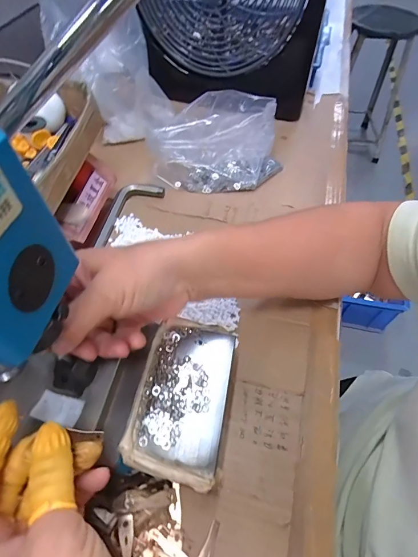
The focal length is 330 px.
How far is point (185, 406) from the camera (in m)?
0.257
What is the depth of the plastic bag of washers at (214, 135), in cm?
45.3
